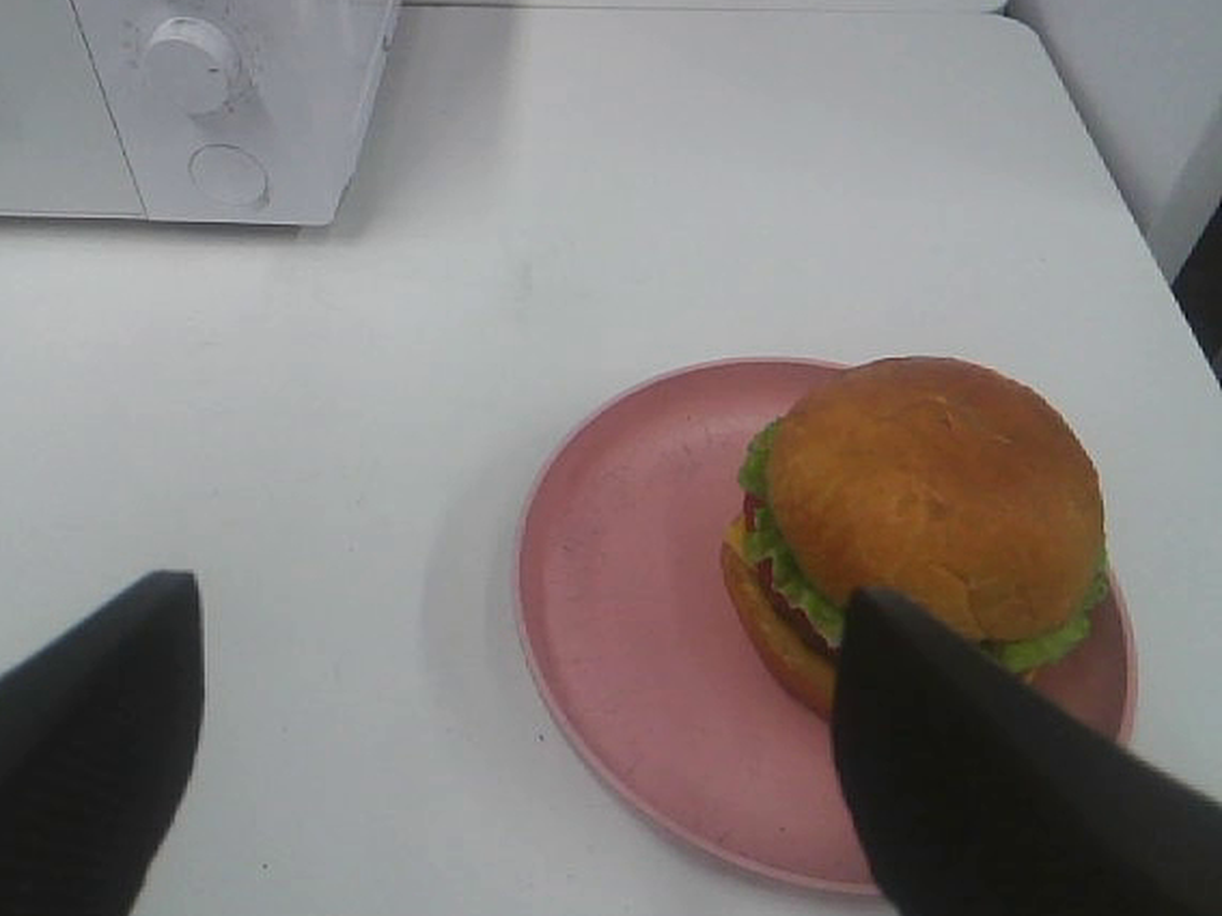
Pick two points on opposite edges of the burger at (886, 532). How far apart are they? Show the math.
True size ~ 11.1 cm
Edge pixels: (723, 560), (1101, 497)
Size in pixels = sqrt((1101 - 723)**2 + (560 - 497)**2) = 383 px
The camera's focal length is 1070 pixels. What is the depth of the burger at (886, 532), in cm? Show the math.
Distance = focal length * true size / size in pixels = 1070 * 11.1 / 383 = 31.0 cm
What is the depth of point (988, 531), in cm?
29.0
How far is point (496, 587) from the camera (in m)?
0.41
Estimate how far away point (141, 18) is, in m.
0.45
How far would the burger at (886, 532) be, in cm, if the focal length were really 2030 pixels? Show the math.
Distance = focal length * true size / size in pixels = 2030 * 11.1 / 383 = 58.8 cm
